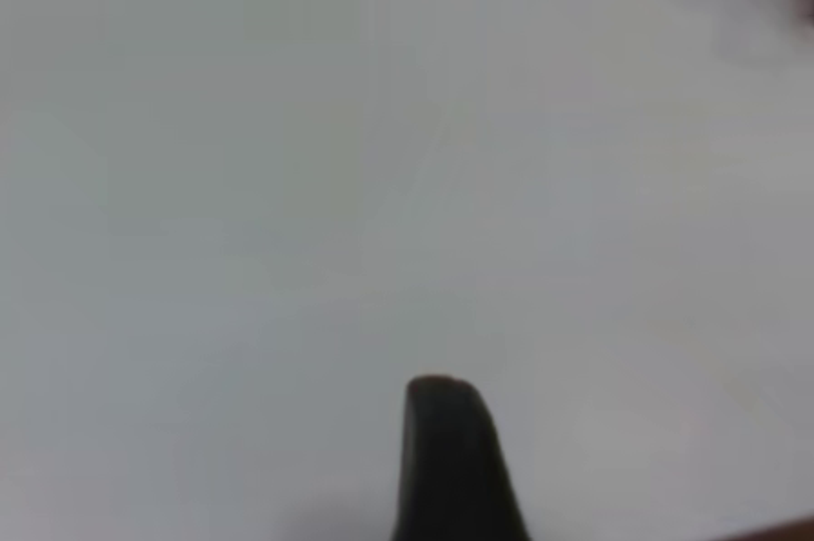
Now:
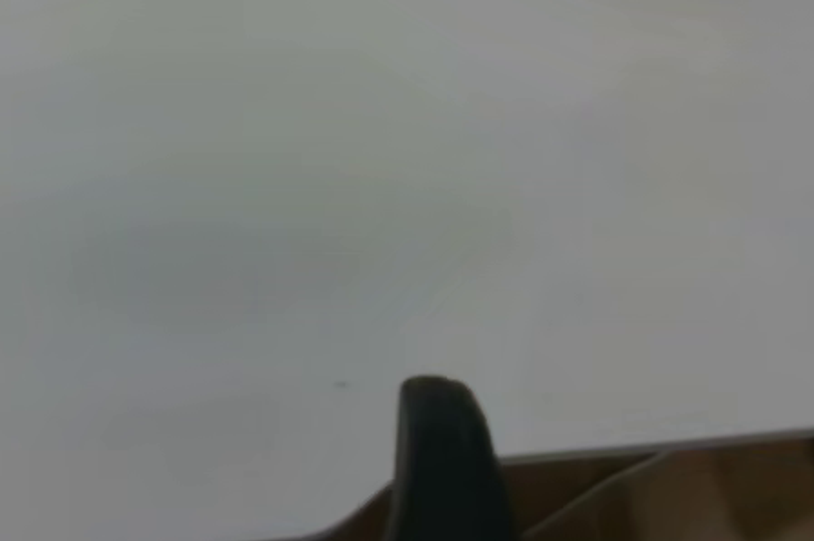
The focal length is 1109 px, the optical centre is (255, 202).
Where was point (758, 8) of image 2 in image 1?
out of view
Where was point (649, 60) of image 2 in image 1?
[784, 143]
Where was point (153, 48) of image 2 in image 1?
[327, 228]
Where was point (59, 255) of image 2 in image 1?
[295, 437]
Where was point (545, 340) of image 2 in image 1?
[727, 441]
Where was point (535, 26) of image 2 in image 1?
[668, 131]
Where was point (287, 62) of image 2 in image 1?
[447, 217]
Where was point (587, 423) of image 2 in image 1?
[775, 511]
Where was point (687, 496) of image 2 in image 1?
out of view
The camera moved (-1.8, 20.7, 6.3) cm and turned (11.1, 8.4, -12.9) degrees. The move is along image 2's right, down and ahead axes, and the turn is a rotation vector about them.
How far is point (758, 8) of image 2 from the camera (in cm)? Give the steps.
Match in image 1: out of view, so can't triangulate
Depth by eye ≈ 56.2 cm
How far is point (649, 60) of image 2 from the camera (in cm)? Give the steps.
Match in image 1: (784, 143)
Lens distortion: small
Corrected for the turn = (784, 143) rotated by (-11.1, -8.4, 12.9) degrees = (581, 453)
Shift in y = 453 - 60 = 393 px
Pixels from centre = 453 - 202 = 251 px
Depth = (focal length × move down - pixels from centre × move ahead) / shift = (1109 × 20.7 - 251 × 6.3) / 393 = (22956.3 - 1581.3) / 393 = 21375 / 393 = 54.4 cm
